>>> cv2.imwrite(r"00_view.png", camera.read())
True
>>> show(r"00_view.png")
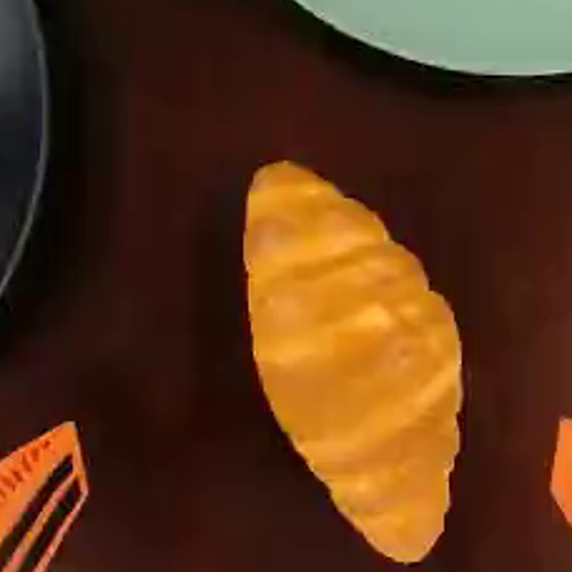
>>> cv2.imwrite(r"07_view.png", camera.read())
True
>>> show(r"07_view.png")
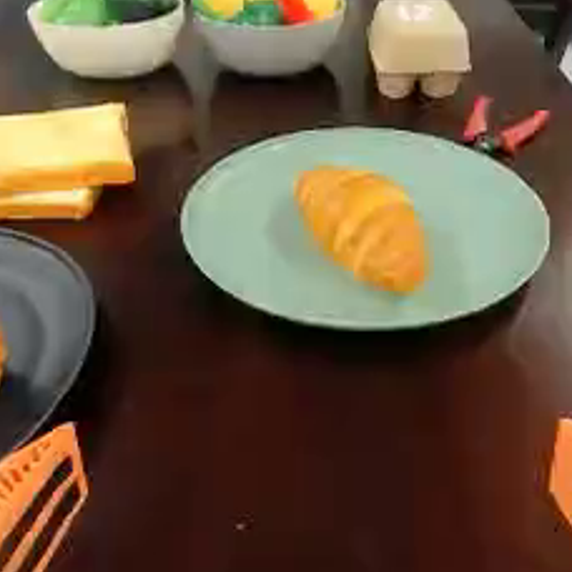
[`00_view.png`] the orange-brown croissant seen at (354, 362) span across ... 6.7 centimeters
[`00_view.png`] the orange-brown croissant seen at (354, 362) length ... 12.2 centimeters
